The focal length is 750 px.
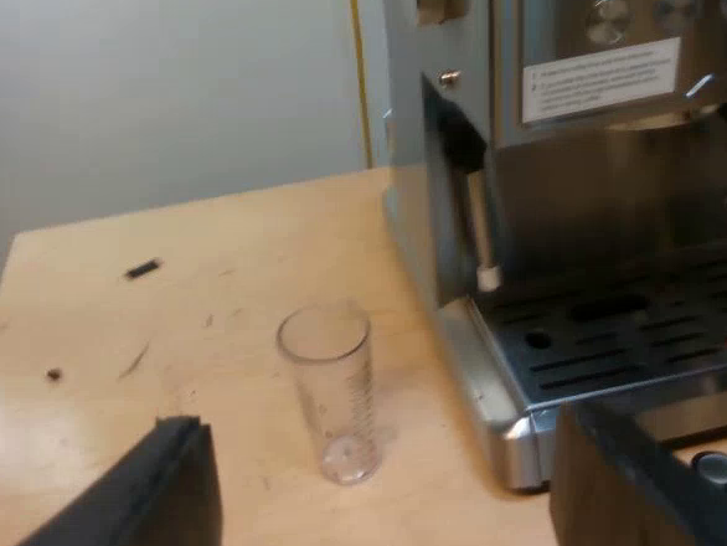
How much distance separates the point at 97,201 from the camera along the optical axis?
1.235 meters

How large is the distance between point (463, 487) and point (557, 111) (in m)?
0.242

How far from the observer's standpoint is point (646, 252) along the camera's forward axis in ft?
1.756

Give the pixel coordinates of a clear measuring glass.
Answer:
(329, 389)

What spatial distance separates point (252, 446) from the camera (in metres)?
0.506

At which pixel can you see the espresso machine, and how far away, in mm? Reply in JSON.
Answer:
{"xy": [556, 165], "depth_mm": 480}

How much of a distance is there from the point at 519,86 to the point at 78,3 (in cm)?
95.2

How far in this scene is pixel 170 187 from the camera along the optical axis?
4.086 ft

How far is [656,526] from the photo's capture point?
0.272ft

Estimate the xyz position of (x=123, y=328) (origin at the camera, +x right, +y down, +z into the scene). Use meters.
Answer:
(-0.198, 0.046, 0.625)

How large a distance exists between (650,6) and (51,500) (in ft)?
1.460

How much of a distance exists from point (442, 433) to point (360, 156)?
848mm

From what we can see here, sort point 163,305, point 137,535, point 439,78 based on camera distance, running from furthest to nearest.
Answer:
point 163,305
point 439,78
point 137,535

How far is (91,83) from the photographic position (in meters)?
1.143

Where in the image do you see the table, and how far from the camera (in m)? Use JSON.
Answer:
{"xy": [209, 264], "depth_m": 0.686}

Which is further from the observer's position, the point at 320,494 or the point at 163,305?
the point at 163,305

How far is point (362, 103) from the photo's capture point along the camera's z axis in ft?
4.020

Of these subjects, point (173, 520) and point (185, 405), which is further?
point (185, 405)

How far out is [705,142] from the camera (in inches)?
19.58

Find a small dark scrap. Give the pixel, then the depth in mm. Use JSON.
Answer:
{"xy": [142, 269], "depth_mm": 688}

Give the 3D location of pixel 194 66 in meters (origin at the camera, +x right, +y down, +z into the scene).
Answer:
(-0.256, -0.313, 1.158)
